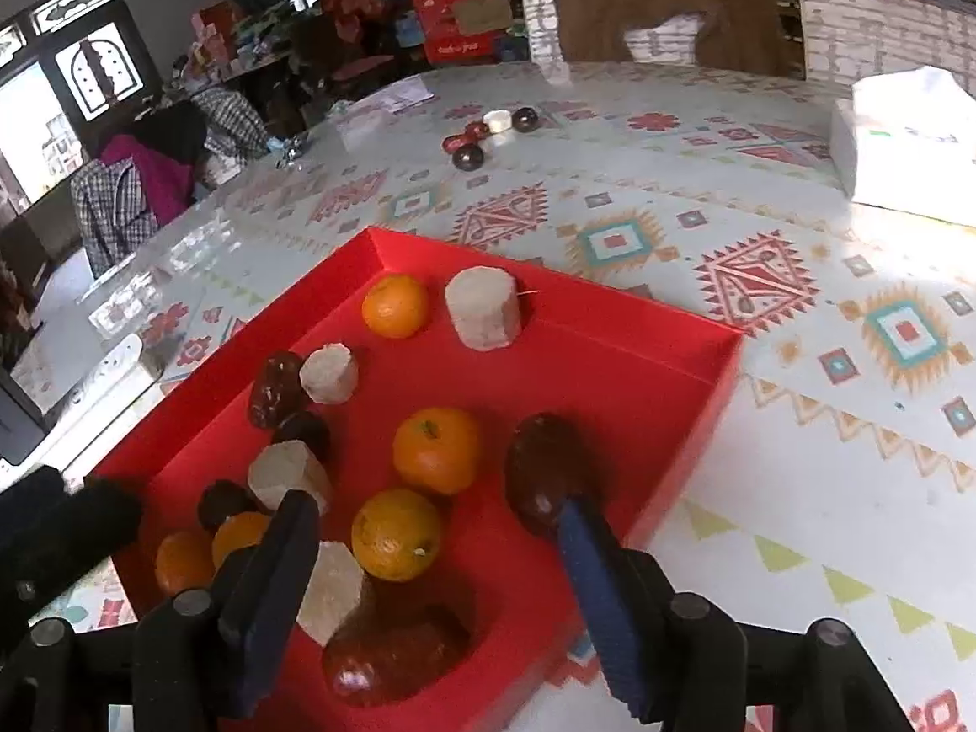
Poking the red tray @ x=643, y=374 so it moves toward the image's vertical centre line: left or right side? Right.
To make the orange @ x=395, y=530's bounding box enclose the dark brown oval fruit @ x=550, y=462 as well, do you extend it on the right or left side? Right.
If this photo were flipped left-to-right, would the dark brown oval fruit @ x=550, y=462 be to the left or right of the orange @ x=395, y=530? Left.
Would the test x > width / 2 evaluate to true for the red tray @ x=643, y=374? Yes.
